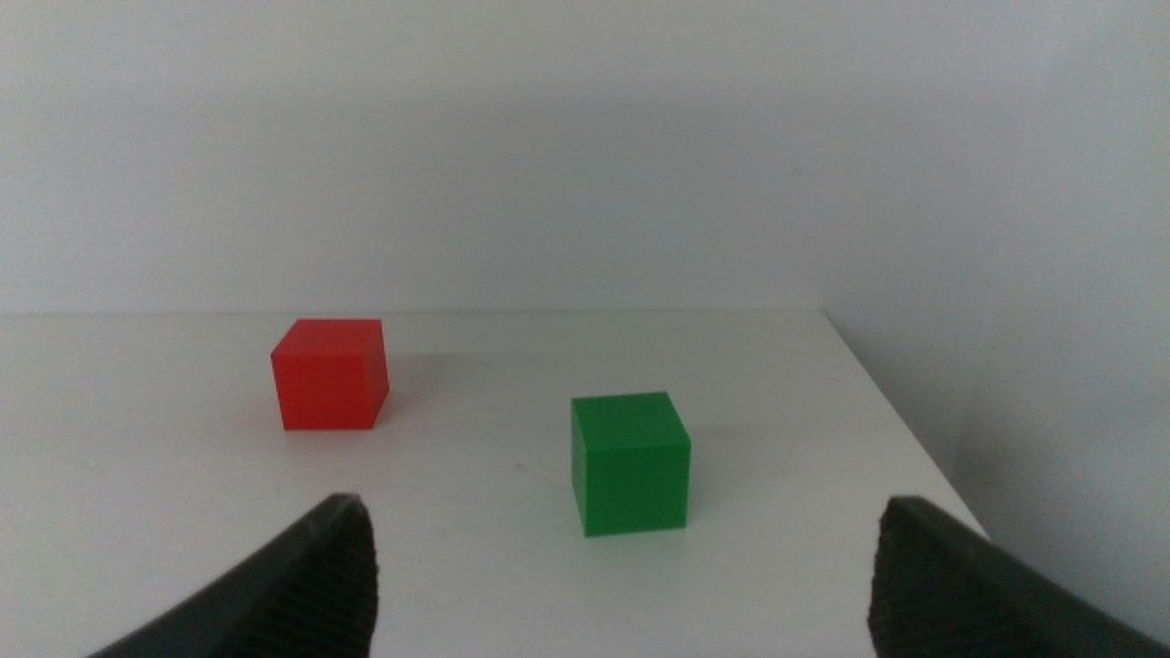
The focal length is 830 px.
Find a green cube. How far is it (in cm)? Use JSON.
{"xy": [631, 441], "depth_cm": 39.3}
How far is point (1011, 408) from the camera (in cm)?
64.5
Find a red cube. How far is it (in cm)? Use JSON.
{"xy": [331, 350], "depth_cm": 48.1}
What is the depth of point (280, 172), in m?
0.610
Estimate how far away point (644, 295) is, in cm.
66.5
